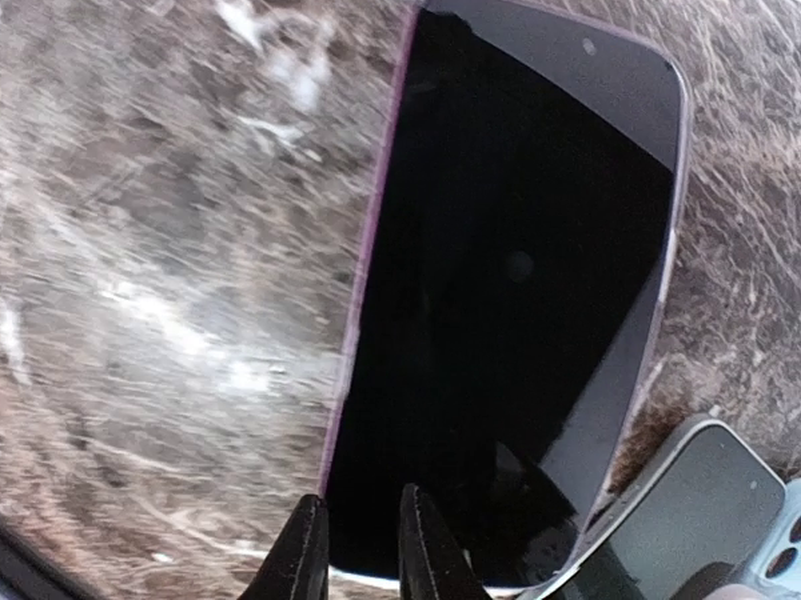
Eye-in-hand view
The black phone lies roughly 0.064 meters from the fingertips.
